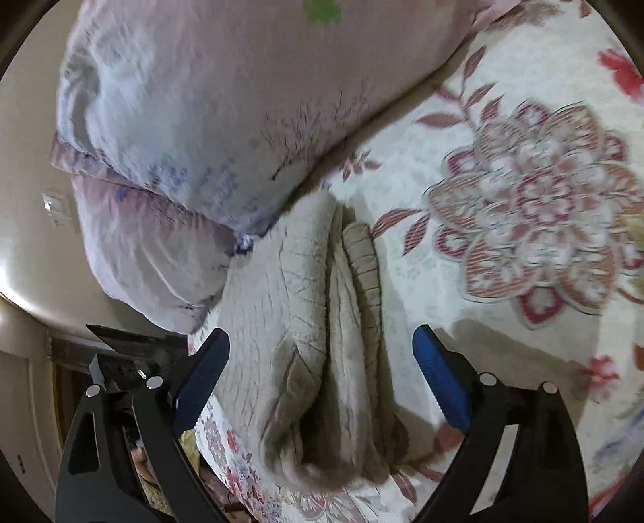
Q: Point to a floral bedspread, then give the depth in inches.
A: [523, 225], 3.8 inches
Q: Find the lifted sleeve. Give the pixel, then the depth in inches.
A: not in view
